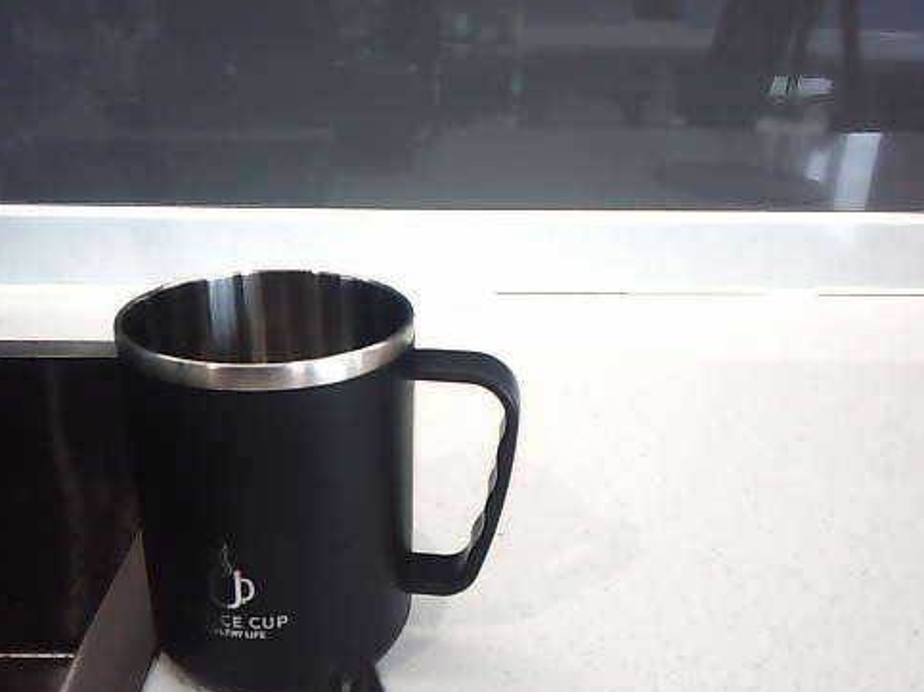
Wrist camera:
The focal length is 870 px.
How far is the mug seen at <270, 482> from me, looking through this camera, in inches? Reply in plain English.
The camera is separated from the mug seen at <270, 482> by 8.8 inches.

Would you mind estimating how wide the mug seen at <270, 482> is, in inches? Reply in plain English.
The width of the mug seen at <270, 482> is 4.2 inches.

